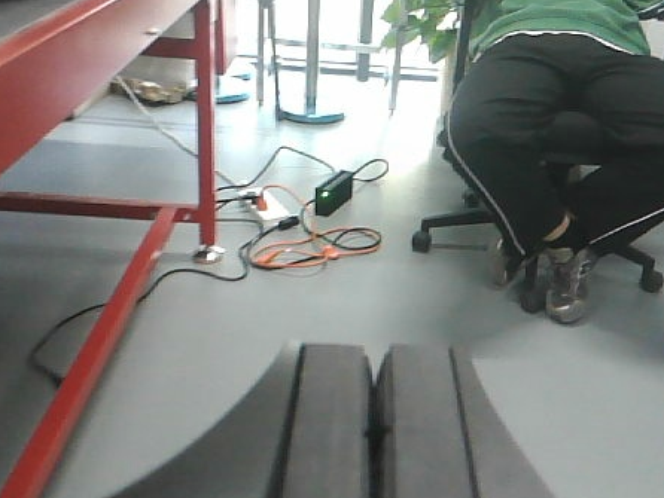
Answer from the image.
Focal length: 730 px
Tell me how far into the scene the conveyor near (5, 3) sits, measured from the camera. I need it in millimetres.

821 millimetres

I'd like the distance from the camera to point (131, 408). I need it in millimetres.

1343 millimetres

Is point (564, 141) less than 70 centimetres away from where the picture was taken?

no

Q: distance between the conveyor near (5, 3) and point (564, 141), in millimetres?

1148 millimetres

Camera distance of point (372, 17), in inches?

126.3 inches

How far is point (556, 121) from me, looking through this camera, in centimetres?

157.6 centimetres

